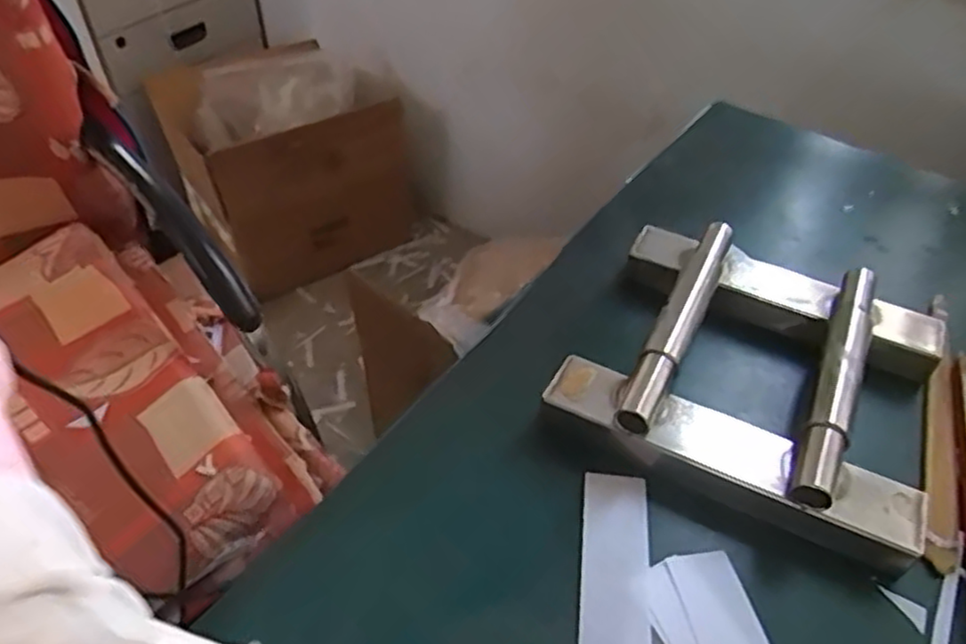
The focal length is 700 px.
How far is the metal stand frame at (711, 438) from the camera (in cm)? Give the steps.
Opposite edges: (549, 382), (925, 544)
Real size ≈ 24.0 cm
Size in pixels = sqrt((925 - 549)^2 + (544 - 382)^2) = 409 px
Distance = focal length * real size / size in pixels = 700 * 24.0 / 409 = 41.1 cm
